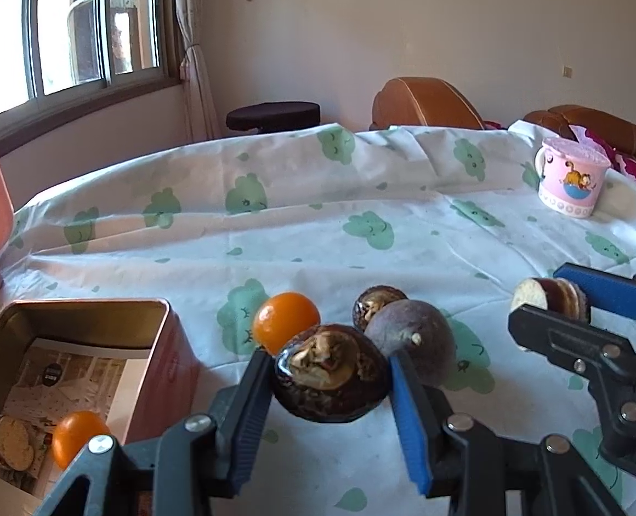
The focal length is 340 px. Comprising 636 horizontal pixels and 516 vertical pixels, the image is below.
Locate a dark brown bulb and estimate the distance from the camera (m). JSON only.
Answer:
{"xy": [331, 377], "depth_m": 0.098}

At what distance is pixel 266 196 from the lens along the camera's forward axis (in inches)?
13.54

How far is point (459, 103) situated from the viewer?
1182mm

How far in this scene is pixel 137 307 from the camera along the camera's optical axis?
0.16m

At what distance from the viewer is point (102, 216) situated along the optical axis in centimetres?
30.6

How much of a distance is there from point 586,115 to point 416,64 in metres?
1.38

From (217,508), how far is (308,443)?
0.177ft

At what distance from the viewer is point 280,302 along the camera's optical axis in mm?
182

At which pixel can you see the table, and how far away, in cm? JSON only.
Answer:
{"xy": [284, 229], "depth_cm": 30.7}

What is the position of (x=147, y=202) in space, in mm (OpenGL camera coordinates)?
(-182, 61, -324)

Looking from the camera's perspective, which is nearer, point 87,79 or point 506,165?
point 506,165

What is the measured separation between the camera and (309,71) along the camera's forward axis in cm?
211.5

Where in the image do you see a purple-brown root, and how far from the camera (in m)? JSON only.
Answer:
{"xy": [413, 339], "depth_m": 0.138}

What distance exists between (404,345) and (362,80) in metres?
2.39

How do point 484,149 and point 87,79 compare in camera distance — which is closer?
point 484,149

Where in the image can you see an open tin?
(38,317)

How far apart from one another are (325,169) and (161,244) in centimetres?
18.9

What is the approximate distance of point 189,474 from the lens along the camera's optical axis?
0.185 ft

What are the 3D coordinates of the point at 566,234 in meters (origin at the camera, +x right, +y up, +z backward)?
(0.274, 0.030, -0.296)

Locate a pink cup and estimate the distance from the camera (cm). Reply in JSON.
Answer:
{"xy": [572, 183], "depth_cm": 31.7}

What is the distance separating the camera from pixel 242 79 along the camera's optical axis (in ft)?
7.05

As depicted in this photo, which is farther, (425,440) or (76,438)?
(76,438)
